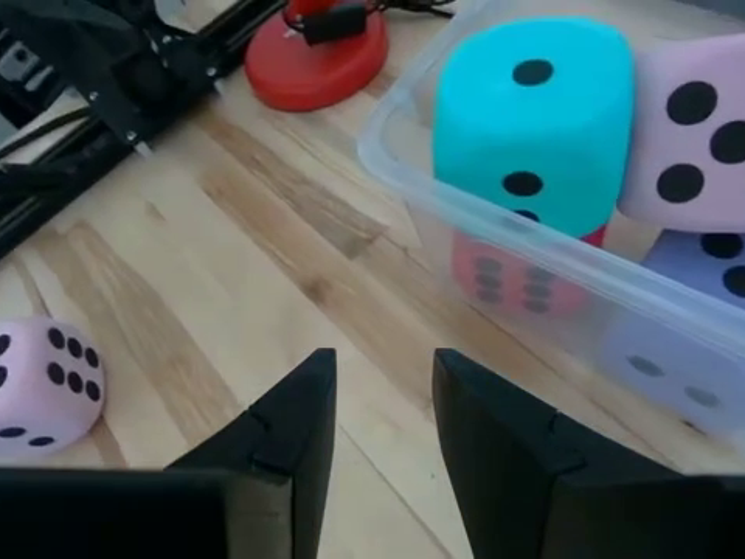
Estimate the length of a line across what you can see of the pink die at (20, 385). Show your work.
Physical span: about 9.6 cm
Opposite edges: (20, 320), (20, 455)
Span in pixels = 455 - 320 = 135 px
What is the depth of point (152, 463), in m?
0.358
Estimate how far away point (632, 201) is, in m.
0.231
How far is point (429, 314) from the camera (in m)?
0.355
